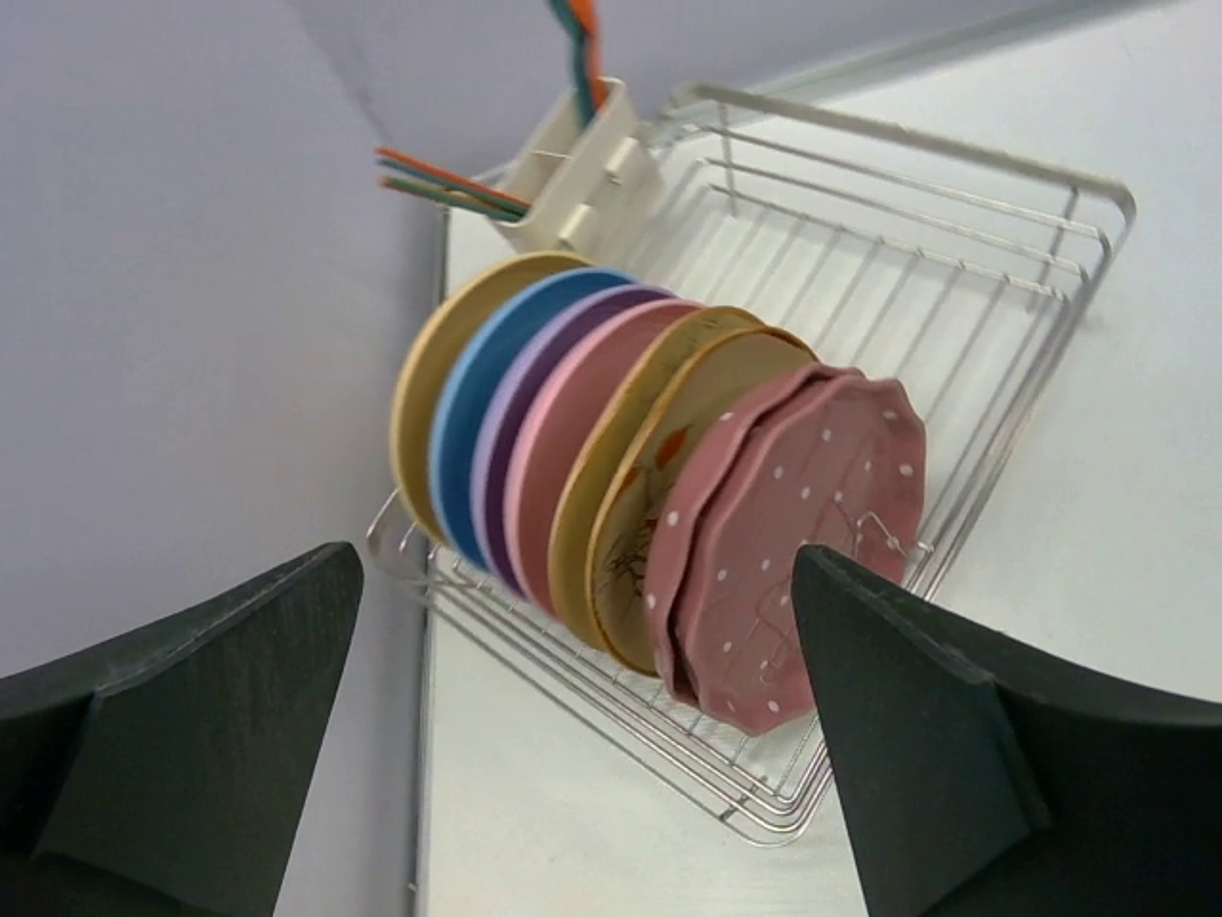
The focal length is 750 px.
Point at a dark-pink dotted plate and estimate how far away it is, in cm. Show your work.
Location: (829, 472)
Edge pixels: (702, 708), (900, 385)
Apparent span = sqrt((900 - 702)**2 + (708 - 385)**2) = 379 px
Actual span ~ 18.6 cm
Distance = focal length * actual span / apparent span = 750 * 18.6 / 379 = 36.8 cm
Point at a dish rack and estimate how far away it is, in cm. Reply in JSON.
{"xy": [936, 262], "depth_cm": 53.4}
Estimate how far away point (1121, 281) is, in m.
0.487
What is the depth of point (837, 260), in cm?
55.8
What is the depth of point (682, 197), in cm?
62.8
